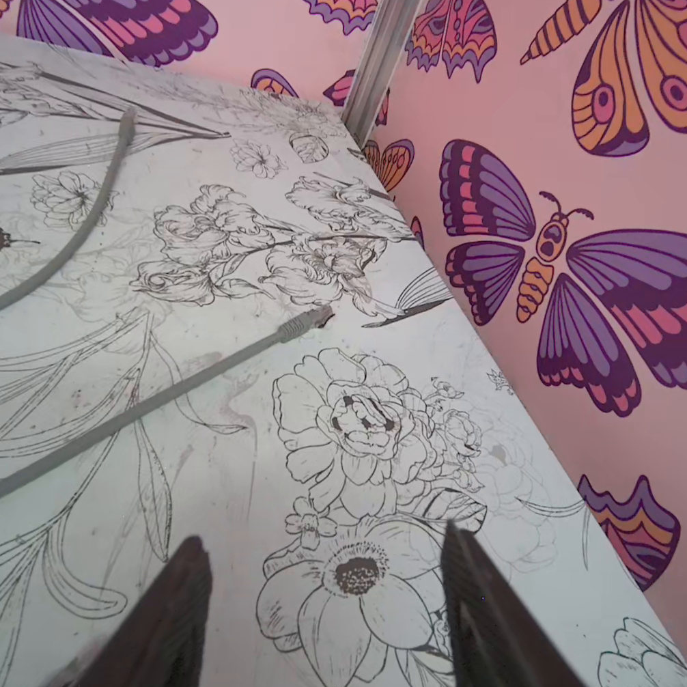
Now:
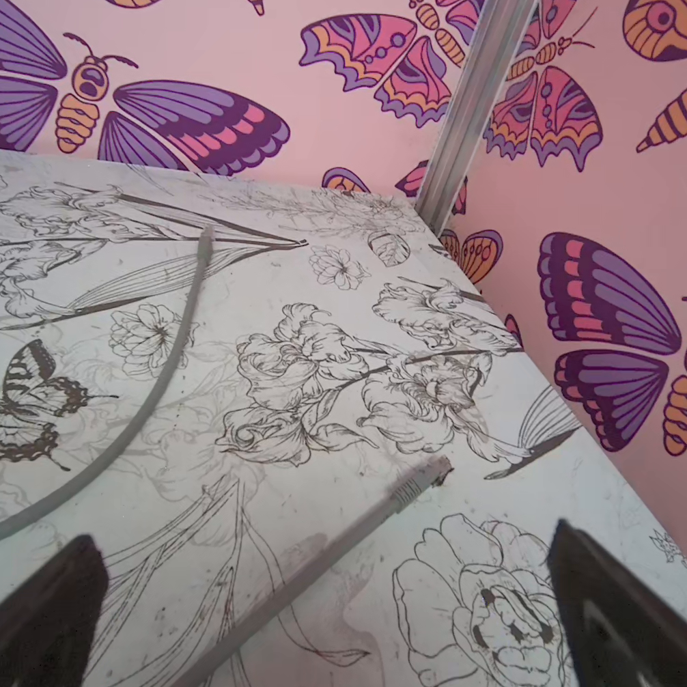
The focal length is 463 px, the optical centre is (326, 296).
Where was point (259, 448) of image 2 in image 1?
[169, 290]
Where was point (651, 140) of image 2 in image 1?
[531, 53]
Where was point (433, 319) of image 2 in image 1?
[340, 208]
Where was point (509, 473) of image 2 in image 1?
[383, 324]
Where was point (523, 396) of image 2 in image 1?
[407, 272]
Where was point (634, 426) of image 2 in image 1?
[498, 302]
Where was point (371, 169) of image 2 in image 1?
[299, 74]
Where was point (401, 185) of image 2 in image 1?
[328, 93]
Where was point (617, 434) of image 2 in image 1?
[485, 311]
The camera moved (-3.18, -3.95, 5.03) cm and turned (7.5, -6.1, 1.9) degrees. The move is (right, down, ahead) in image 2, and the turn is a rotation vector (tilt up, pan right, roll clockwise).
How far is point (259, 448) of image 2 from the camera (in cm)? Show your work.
Same point in image 1: (169, 290)
Lens distortion: small, but non-square pixels can throw off triangulation
Estimated depth ≈ 25.6 cm
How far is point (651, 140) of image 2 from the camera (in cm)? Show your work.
Same point in image 1: (531, 53)
Lens distortion: small, but non-square pixels can throw off triangulation
Estimated depth ≈ 34.7 cm
